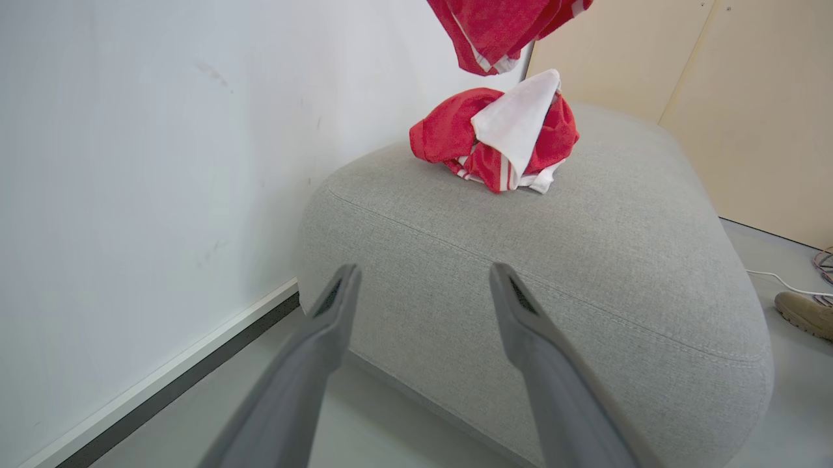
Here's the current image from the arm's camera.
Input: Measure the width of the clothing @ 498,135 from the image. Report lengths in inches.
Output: 6.9 inches
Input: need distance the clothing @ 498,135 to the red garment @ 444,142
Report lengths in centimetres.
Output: 6.5 centimetres
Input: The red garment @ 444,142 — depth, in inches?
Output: 15.2 inches
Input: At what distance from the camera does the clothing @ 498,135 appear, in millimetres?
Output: 365 millimetres
